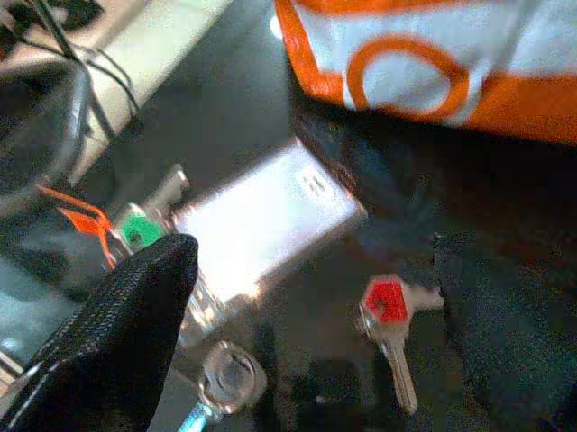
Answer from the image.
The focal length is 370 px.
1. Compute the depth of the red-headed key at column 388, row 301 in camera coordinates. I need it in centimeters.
14.9 cm
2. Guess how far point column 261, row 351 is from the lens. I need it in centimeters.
15.7 cm
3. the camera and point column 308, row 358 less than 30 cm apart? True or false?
true
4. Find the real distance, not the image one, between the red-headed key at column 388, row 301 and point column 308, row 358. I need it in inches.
1.6 in
